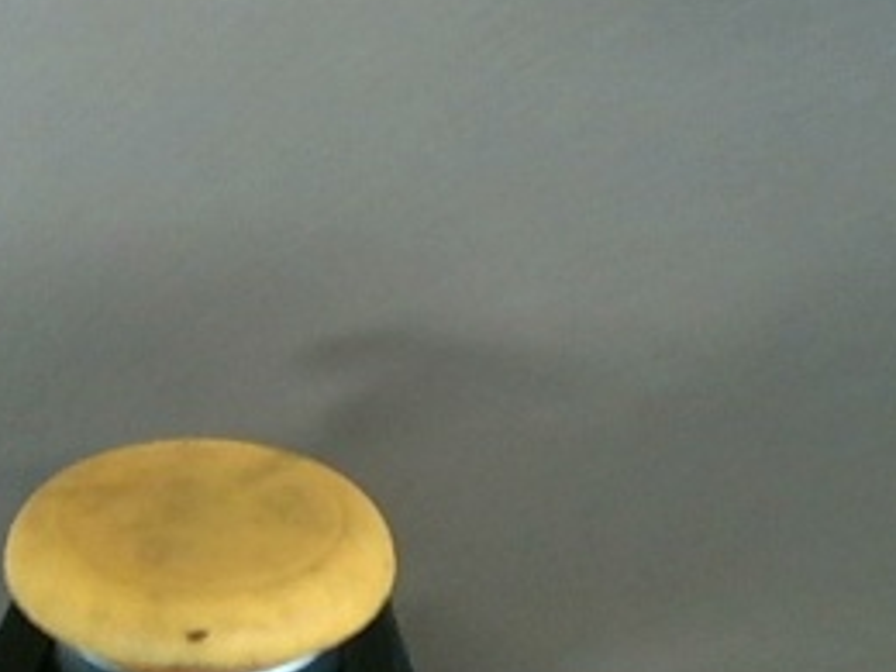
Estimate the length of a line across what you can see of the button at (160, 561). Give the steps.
Physical size: about 4.0 cm
Endpoints: (5, 561), (398, 561)
Size in the image = 398 - 5 = 393 px
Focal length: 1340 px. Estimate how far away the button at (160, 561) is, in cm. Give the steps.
Distance from the camera = focal length * physical size / size in the image = 1340 * 4.0 / 393 = 13.6 cm
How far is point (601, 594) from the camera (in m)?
0.191
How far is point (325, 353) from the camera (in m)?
0.190
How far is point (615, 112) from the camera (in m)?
0.185
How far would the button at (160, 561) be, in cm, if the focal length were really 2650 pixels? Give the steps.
Distance from the camera = focal length * physical size / size in the image = 2650 * 4.0 / 393 = 27.0 cm
